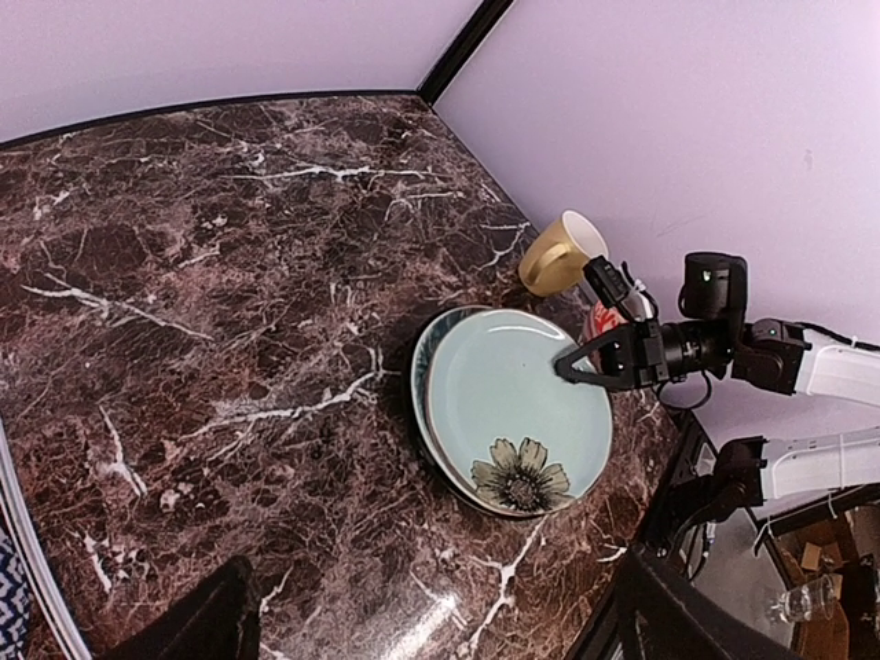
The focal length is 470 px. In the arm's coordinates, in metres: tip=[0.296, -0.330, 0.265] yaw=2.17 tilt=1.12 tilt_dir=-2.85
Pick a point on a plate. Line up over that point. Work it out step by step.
Plate: at (520, 433)
Where the gripper would land: (240, 596)
Offset right in the image ≈ 0.229 m
Offset up in the image ≈ 0.161 m
Image right, in the arm's axes = (cos(yaw), sin(yaw)) = (cos(2.17), sin(2.17)) = (-0.564, 0.826)
Image up, in the arm's axes = (-sin(yaw), cos(yaw)) = (-0.826, -0.564)
Move = offset right × image right + offset up × image up = 0.229 × (-0.564, 0.826) + 0.161 × (-0.826, -0.564) = (-0.262, 0.098) m
New position = tip + move = (0.296, -0.330) + (-0.262, 0.098) = (0.034, -0.232) m
Distance to move = √((-0.262)² + 0.098²) = 0.280 m
Lined up already (within 0.02 m)? 0.280 ≥ 0.02, so no
